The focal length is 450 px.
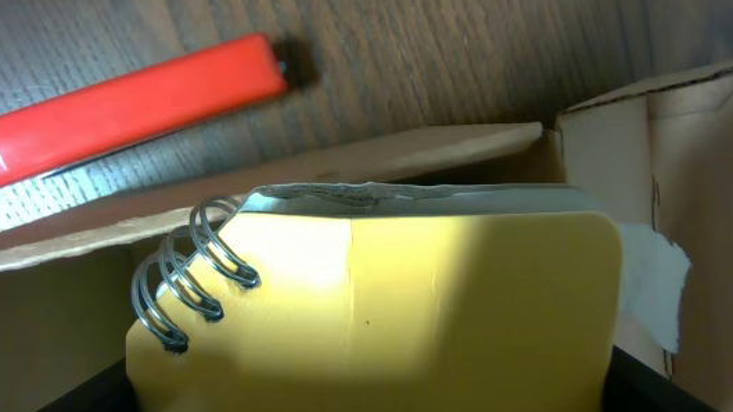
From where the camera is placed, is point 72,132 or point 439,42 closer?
point 72,132

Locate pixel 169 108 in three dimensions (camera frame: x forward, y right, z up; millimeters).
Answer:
(147, -64, 32)

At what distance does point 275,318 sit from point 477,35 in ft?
0.55

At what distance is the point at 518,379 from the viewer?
71 mm

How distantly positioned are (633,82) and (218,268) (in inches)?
8.61

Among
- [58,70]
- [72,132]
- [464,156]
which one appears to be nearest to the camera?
[464,156]

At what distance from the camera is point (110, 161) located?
0.18 m

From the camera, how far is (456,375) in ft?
0.23

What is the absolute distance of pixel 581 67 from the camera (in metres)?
0.21

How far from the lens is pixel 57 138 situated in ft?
0.46

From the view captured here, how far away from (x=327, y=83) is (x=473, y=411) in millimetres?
147

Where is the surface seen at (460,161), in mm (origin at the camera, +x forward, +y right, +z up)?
(101, 21, 10)

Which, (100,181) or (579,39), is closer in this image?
(100,181)

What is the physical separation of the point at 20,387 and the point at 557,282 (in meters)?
0.12

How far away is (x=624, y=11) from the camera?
0.671ft

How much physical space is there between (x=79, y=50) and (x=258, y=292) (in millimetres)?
154

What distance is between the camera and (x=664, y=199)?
0.21m

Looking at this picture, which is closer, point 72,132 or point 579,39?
point 72,132

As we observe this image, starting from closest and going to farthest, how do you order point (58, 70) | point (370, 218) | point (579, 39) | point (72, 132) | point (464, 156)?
1. point (370, 218)
2. point (464, 156)
3. point (72, 132)
4. point (58, 70)
5. point (579, 39)

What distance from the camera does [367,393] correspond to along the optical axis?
0.07 m

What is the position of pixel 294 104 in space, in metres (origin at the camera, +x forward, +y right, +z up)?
(0.187, -0.030, 0.042)

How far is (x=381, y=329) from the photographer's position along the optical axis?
7.0 centimetres

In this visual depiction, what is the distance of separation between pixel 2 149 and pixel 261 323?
119mm
